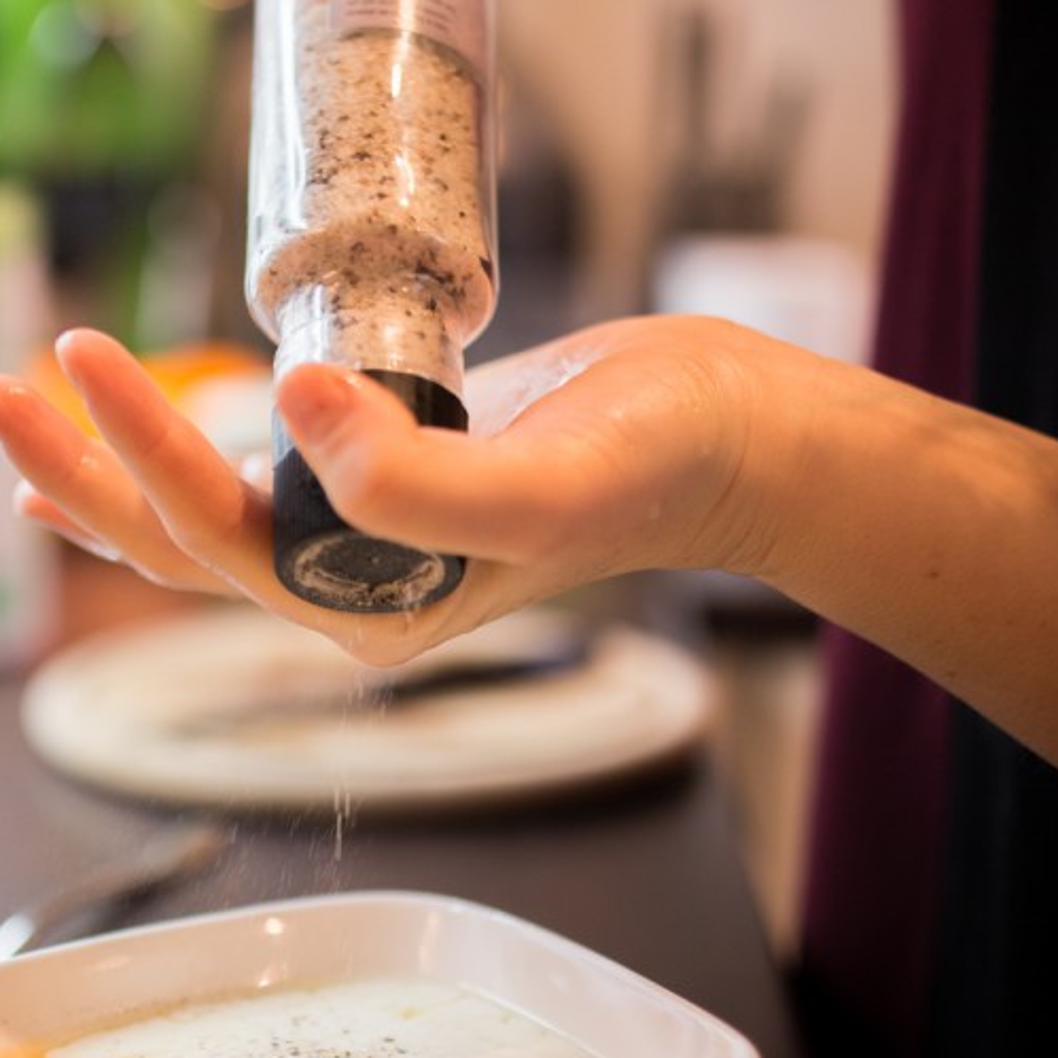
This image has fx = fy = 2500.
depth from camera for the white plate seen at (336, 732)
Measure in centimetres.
82.3 centimetres
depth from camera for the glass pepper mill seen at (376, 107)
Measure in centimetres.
51.4 centimetres
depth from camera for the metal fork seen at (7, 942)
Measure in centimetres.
60.7 centimetres
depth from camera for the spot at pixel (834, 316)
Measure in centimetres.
122.0 centimetres
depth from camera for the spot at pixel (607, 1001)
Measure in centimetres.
49.7 centimetres
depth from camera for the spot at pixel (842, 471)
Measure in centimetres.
53.2 centimetres
